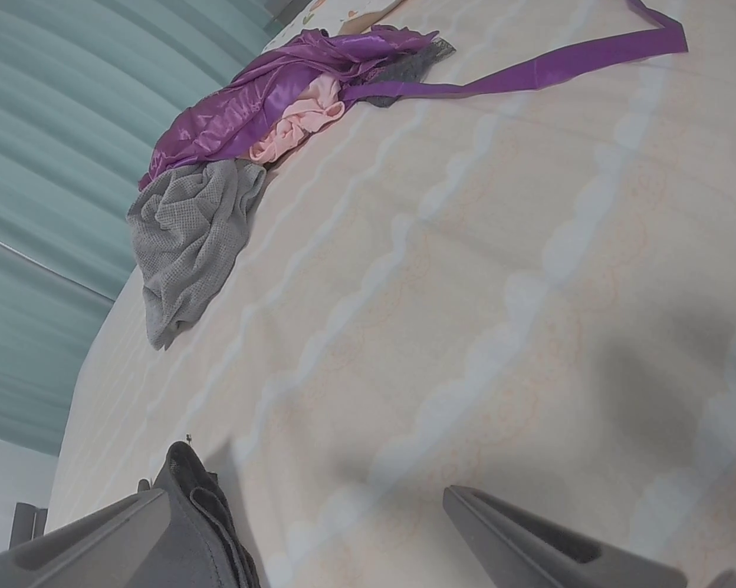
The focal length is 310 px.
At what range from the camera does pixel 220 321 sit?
25.2cm

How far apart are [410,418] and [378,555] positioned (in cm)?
5.4

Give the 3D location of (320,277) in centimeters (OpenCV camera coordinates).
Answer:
(-3.0, -1.1, 19.7)

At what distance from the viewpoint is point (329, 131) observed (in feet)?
1.068

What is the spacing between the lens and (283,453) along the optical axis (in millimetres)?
138

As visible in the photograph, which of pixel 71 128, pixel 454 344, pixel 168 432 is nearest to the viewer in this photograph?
pixel 454 344

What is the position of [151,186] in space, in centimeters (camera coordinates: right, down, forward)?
(-23.1, -13.0, 28.1)

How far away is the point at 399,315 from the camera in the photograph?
0.145m

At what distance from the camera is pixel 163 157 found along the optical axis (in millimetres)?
302

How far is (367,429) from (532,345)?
2.85 inches

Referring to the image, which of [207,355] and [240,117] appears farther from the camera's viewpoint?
[240,117]

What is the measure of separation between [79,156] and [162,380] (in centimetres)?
139.3

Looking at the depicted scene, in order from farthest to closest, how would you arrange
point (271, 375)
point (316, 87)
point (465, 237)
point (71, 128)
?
1. point (71, 128)
2. point (316, 87)
3. point (271, 375)
4. point (465, 237)

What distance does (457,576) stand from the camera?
7.2 centimetres

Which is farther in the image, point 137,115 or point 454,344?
point 137,115

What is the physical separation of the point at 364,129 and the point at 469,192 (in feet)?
0.525

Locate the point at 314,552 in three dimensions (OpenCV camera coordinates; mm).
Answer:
(-18, 108, 100)

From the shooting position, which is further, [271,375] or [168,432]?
[168,432]

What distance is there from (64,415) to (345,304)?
2.496 meters

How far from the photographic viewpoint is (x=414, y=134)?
0.219 m

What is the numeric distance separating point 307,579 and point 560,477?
0.348 feet

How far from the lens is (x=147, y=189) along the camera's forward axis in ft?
0.918

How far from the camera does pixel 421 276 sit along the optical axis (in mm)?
149
